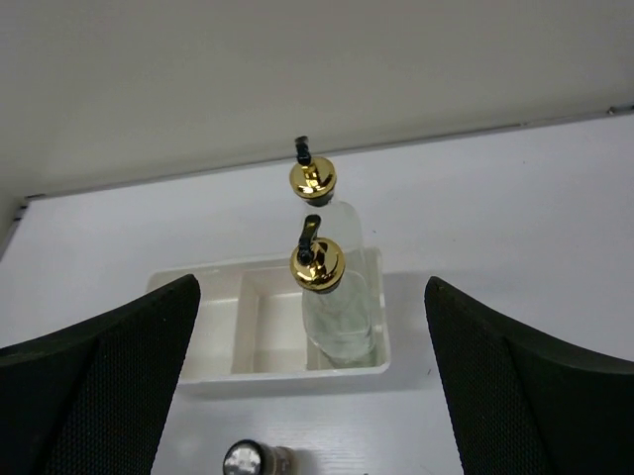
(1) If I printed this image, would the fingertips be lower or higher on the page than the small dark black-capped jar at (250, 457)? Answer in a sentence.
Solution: The fingertips are higher in the image.
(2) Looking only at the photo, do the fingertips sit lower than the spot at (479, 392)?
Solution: No.
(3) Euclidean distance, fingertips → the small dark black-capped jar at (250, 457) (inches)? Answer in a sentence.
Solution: The gap from the gripper tips to the small dark black-capped jar at (250, 457) is around 10.7 in.
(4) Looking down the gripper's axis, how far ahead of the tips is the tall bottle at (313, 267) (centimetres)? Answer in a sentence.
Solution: Along the gripper's pointing direction, the tall bottle at (313, 267) lies ahead of the fingertips by 6.2 cm.
